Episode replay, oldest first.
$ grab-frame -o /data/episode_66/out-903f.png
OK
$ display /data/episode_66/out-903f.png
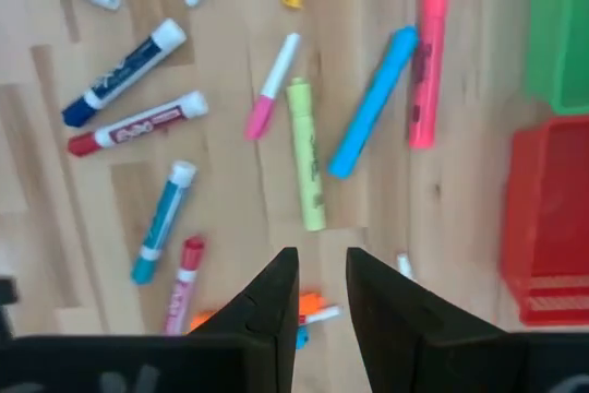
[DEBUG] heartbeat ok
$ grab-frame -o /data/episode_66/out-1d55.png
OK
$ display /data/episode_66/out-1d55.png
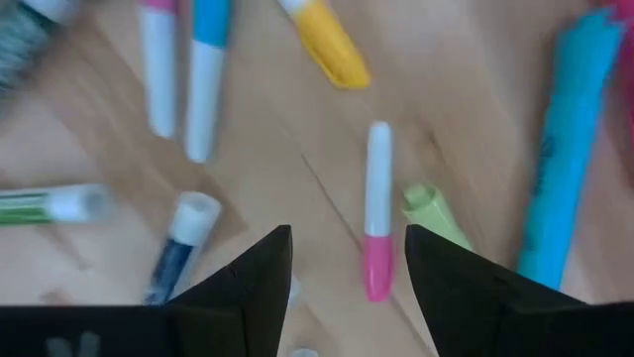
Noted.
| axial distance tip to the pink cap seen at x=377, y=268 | 3.2 cm. |
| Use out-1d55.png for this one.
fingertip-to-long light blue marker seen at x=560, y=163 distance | 9.2 cm. |
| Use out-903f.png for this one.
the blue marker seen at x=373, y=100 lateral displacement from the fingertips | 5.3 cm to the right. |
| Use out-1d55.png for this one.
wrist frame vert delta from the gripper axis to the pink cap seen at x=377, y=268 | 3.7 cm down. |
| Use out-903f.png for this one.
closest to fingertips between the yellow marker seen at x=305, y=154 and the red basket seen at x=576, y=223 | The yellow marker. |
